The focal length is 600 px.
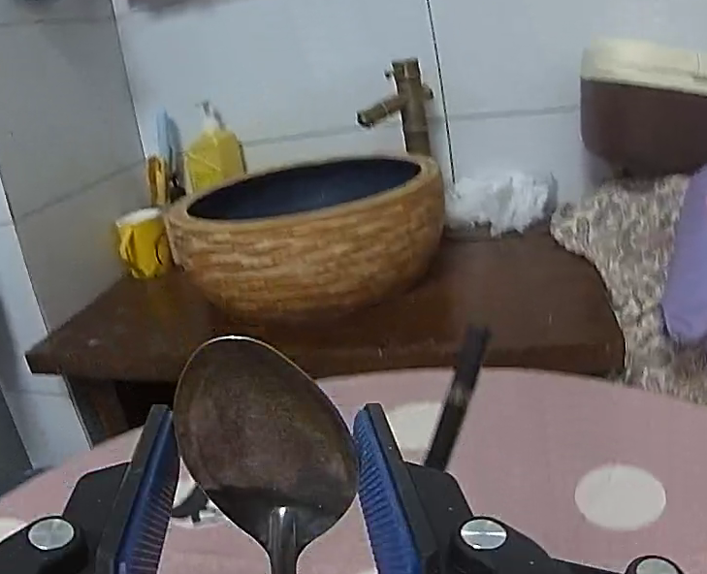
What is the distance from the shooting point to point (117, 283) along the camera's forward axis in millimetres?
994

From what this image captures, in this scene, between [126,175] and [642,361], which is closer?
[642,361]

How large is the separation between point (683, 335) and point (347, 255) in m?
0.378

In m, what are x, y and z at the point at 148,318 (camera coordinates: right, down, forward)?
(-0.295, 0.047, 0.828)

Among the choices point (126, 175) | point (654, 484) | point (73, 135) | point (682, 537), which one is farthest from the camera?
point (126, 175)

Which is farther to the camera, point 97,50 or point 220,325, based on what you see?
point 97,50

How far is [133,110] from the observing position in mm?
1073

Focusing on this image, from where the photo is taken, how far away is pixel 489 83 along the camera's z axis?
37.55 inches

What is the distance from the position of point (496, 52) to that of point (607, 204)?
31.8 cm

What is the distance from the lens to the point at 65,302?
0.868m

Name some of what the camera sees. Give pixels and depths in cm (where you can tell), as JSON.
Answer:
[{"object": "woven basin", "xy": [309, 237], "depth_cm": 65.8}, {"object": "black chopstick", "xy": [450, 411], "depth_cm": 17.3}, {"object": "metal spoon", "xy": [266, 430]}, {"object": "round pink polka-dot table", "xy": [702, 537], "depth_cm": 32.9}]

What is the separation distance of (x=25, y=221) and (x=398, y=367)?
0.582m

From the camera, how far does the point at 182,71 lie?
3.388ft

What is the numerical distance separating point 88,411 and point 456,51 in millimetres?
858

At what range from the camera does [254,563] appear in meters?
0.384

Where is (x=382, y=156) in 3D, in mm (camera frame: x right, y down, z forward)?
(48, -202, 917)

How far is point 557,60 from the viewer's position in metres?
0.915

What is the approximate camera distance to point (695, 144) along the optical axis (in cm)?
70.1
